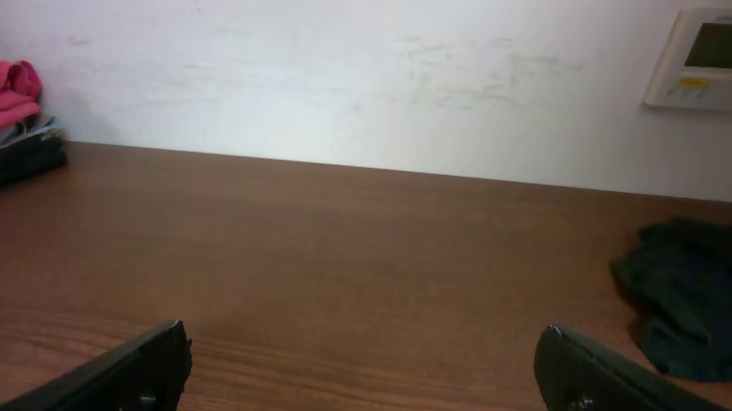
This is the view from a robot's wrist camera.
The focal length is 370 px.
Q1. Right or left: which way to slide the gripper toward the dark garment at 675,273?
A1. Right!

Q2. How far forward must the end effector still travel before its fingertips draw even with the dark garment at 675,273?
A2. Roughly 0.231 m ahead of the tips.

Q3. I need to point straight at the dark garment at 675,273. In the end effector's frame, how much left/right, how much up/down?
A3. Go 0.306 m to the right and 0.141 m down.

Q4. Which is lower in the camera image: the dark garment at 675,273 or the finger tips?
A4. In the camera image, the finger tips appear lower than the dark garment at 675,273.

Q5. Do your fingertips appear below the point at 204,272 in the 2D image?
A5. Yes.

